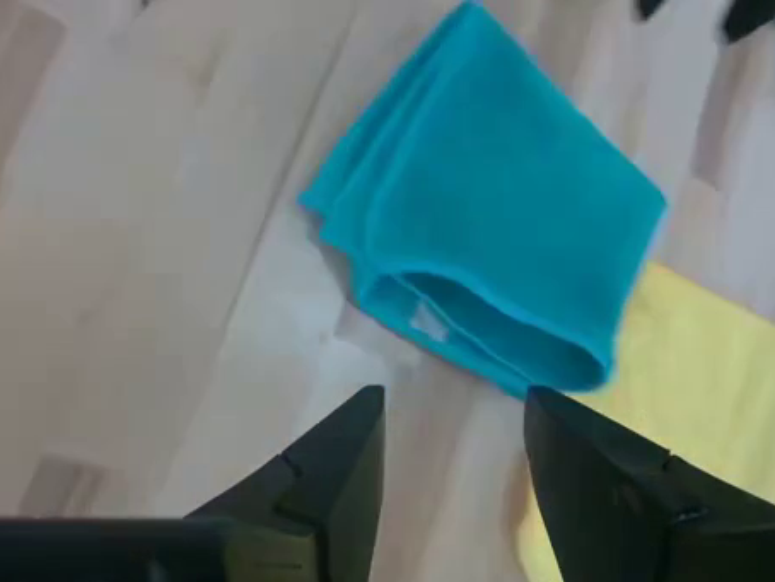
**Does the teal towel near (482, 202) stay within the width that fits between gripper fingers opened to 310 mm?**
yes

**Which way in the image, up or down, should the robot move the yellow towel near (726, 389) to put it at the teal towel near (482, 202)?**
up

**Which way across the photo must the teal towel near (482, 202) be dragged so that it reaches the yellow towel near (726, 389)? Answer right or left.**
right

